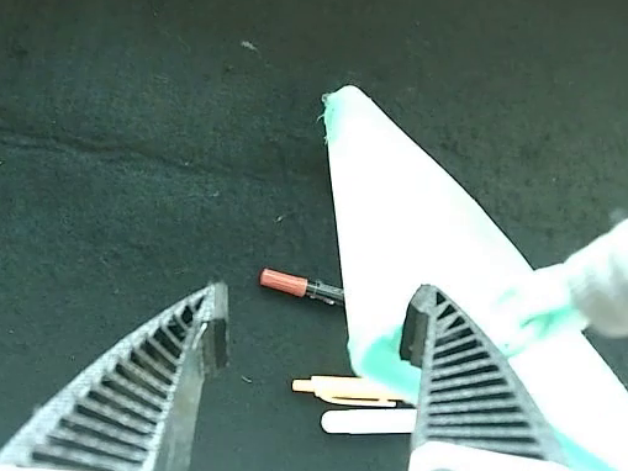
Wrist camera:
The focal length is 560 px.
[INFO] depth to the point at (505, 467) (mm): 80
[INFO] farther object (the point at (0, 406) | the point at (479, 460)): point at (0, 406)
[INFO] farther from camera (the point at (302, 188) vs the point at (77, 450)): point at (302, 188)
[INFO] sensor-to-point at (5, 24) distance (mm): 352
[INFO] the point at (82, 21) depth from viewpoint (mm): 354
